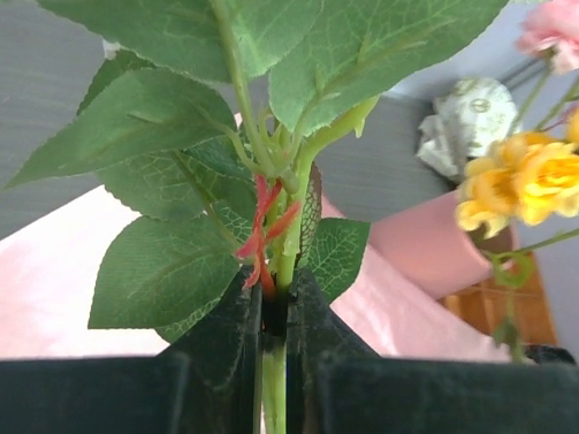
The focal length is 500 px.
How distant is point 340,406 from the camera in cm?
3.2

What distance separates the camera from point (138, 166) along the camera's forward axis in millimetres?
133

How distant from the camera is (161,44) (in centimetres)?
8.5

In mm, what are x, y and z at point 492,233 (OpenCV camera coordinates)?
(175, 14, 433)

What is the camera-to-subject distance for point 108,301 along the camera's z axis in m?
0.14

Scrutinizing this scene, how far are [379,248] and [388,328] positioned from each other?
8.8cm

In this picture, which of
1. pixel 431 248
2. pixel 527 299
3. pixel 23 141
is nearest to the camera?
pixel 431 248

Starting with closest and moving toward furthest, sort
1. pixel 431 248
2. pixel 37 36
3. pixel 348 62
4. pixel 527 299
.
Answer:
pixel 348 62 → pixel 431 248 → pixel 37 36 → pixel 527 299

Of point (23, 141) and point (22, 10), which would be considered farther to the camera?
point (22, 10)

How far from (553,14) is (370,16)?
0.34 m

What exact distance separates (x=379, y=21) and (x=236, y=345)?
0.07m

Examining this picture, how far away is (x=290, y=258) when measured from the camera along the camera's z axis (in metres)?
0.13

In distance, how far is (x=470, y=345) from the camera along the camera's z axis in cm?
48.6

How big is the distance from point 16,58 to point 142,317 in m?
0.57

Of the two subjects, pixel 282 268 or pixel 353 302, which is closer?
pixel 282 268

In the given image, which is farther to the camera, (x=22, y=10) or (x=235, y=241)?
(x=22, y=10)

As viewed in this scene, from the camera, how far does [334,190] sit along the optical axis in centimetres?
77.6

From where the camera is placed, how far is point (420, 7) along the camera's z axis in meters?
0.09

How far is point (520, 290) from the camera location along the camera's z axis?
902 millimetres

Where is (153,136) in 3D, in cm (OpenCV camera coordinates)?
(-2.7, -1.6, 9.7)

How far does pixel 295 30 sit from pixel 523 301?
92.6cm

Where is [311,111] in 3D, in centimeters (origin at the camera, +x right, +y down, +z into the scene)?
(0.4, -2.1, 10.1)

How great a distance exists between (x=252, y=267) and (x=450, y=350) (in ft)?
1.40
